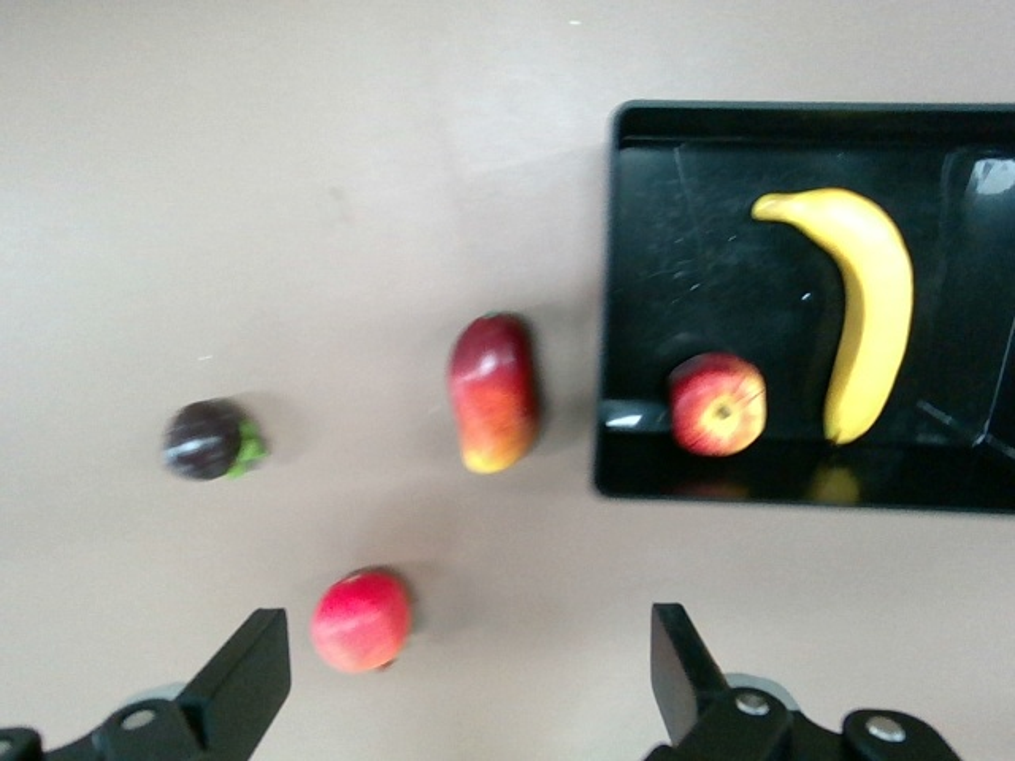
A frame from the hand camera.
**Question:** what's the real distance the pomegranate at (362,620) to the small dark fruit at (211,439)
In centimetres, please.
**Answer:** 18.6 centimetres

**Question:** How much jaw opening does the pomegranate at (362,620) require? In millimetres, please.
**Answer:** 86 millimetres

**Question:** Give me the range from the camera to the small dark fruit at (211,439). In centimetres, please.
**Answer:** 47.0 centimetres

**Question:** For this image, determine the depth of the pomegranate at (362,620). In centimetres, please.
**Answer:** 49.4 centimetres

